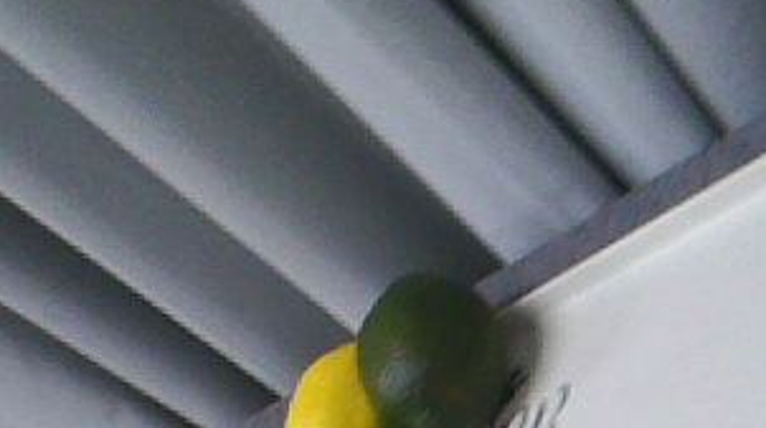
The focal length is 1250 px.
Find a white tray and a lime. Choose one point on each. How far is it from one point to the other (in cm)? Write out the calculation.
White tray: at (762, 365), depth ≈ 44.1 cm
Lime: at (434, 376), depth ≈ 51.8 cm
Gap across the image ≈ 11.0 cm
Depth gap = 51.8 - 44.1 = 7.7 cm
Straight-line distance = √(gap across the image² + depth gap²) = √(11.0² + 7.7²) = 13.4 cm
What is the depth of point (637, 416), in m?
0.48
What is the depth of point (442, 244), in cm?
65.7
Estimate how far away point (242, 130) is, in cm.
60.9
